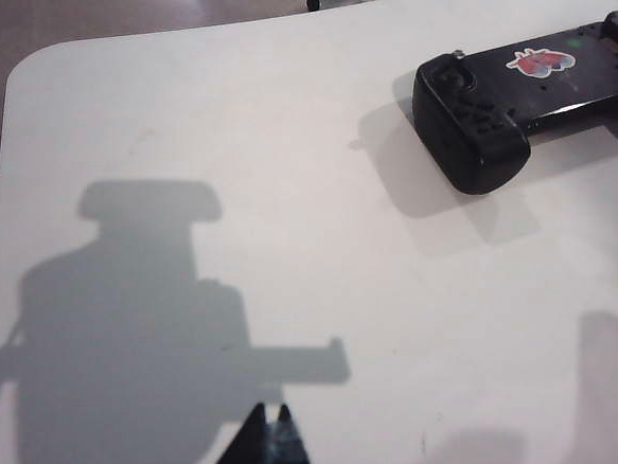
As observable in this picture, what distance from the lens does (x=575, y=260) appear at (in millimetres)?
294

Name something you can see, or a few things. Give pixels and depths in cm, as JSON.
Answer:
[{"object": "red-and-white sticker", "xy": [540, 60], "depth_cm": 35.7}, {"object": "green light", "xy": [572, 43], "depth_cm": 36.7}, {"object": "remote control", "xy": [519, 95], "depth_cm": 33.5}]

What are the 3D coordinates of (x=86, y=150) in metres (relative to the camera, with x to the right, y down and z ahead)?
(-0.165, -0.060, 0.361)

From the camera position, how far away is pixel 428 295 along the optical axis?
285mm

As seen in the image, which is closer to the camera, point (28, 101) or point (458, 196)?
point (458, 196)

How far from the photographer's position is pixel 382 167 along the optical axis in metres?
0.342

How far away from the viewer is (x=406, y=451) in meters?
0.238

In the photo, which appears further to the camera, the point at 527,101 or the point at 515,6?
the point at 515,6

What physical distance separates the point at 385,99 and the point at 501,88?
8.7cm

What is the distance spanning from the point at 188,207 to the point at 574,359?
0.251 meters

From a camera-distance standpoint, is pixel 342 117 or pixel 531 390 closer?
pixel 531 390

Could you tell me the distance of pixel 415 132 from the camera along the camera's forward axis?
1.182ft

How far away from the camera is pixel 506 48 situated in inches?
14.50

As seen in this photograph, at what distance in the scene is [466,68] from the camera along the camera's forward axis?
0.341 metres

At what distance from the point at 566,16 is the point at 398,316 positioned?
343 mm

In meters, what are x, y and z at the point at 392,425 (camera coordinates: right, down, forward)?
(0.043, 0.099, 0.245)

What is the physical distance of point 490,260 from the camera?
11.68 inches

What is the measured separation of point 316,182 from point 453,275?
11.2 cm
